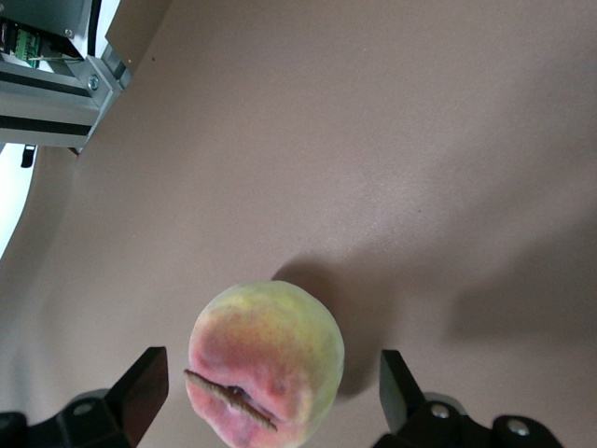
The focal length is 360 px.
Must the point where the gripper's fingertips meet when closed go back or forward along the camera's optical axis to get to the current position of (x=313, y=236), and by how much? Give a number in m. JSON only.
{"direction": "forward", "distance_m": 0.046}

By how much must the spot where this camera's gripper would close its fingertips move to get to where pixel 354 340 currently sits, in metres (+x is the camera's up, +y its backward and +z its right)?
(-0.005, -0.041, 0.041)

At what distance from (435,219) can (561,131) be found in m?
0.062

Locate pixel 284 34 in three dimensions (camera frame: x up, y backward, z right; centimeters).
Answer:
(10.9, -20.5, -0.9)

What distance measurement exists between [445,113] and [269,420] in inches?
6.28

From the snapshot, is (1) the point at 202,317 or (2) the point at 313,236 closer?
(1) the point at 202,317

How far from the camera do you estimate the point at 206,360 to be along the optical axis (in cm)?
16.0

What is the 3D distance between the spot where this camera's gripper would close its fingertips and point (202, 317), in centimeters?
4.0

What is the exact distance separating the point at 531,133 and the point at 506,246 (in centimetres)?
5.0

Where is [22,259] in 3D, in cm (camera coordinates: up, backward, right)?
(-3.5, -37.7, -29.4)

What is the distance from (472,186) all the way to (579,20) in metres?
0.074

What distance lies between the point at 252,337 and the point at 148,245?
0.163 m

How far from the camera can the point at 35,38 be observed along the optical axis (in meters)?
0.303

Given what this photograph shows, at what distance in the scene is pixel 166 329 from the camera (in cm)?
28.0

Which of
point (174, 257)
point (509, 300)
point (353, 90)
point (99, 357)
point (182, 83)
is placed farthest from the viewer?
point (99, 357)

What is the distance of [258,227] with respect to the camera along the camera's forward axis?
229 mm

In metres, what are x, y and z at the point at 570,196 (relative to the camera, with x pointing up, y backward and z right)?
(0.012, -0.149, 0.112)

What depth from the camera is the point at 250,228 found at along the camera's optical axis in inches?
9.14

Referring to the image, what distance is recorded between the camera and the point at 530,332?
16.1 cm

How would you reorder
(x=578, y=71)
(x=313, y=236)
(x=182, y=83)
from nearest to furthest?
(x=578, y=71) < (x=313, y=236) < (x=182, y=83)

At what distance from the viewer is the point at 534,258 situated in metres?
0.157

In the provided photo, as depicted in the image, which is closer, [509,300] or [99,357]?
[509,300]

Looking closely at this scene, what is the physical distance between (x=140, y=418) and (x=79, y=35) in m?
0.302

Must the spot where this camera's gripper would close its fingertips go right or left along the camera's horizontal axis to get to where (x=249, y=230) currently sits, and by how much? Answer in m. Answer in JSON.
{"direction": "left", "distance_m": 0.022}

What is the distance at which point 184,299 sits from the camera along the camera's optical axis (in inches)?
10.51

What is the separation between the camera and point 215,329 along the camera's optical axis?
160mm

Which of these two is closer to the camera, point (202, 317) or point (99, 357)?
point (202, 317)
